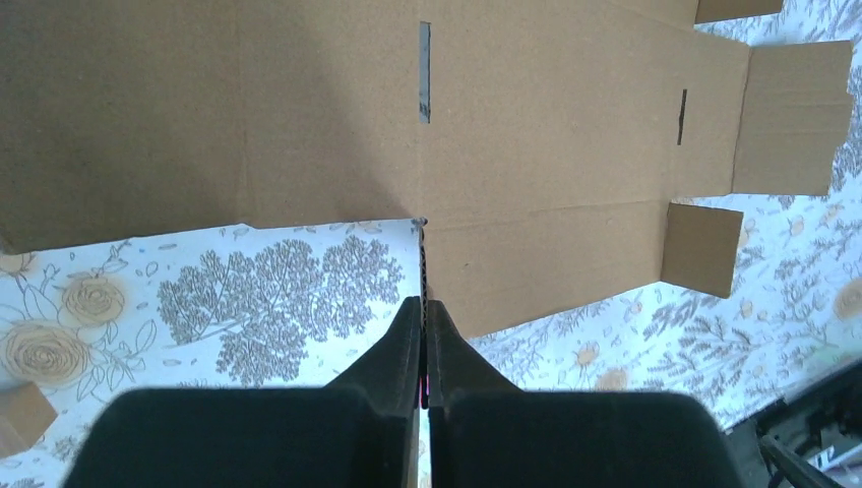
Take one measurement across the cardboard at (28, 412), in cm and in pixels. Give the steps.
True span ~ 3.2 cm
Endpoints: (28, 383), (28, 448)
Apparent span = 448 - 383 = 65 px
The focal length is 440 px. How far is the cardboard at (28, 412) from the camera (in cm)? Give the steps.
Distance from the camera = focal length * true span / apparent span = 440 * 3.2 / 65 = 21.7 cm
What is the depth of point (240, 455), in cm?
3.0
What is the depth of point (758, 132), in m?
0.265
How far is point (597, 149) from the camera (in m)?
0.207
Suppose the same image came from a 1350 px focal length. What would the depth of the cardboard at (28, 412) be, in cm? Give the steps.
Distance from the camera = focal length * true span / apparent span = 1350 * 3.2 / 65 = 66.5 cm
